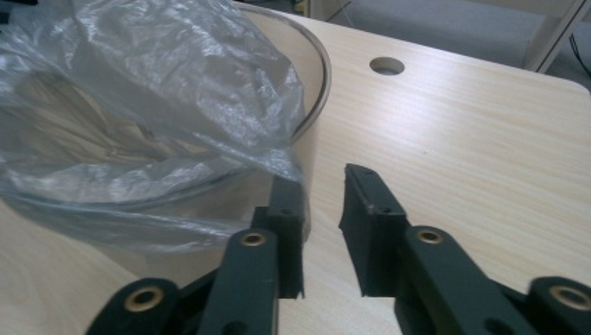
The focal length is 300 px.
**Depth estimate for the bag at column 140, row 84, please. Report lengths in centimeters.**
15.0 cm.

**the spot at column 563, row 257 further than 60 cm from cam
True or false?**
False.

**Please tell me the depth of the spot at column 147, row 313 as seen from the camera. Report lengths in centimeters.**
5.1 cm.

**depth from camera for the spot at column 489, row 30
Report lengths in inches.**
73.3 in.

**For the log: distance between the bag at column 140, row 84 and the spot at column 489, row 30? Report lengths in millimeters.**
2295 mm.

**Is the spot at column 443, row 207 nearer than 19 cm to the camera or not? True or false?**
False.

